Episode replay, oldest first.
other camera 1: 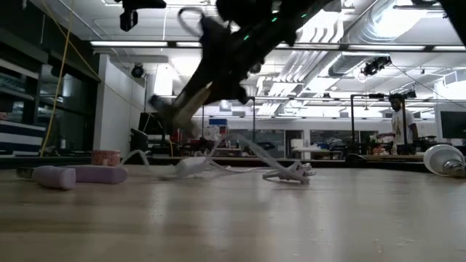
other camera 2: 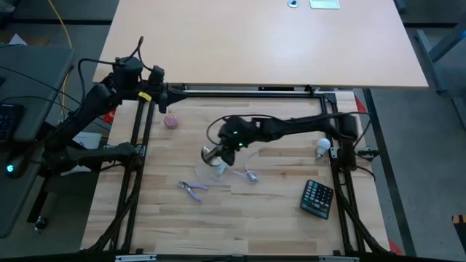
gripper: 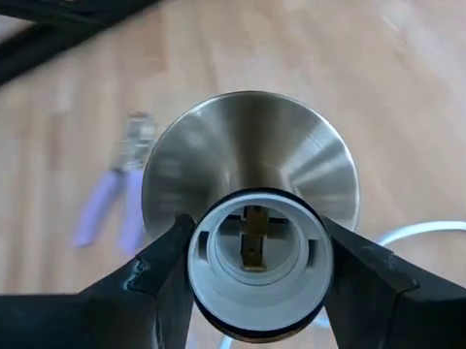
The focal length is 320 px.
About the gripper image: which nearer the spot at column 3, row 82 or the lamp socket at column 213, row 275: the lamp socket at column 213, row 275
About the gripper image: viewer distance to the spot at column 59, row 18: 39.7 cm
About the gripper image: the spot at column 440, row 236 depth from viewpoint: 20.2 cm
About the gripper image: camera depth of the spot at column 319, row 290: 8.6 cm
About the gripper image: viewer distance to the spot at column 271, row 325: 8.5 cm
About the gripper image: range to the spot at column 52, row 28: 43.8 cm
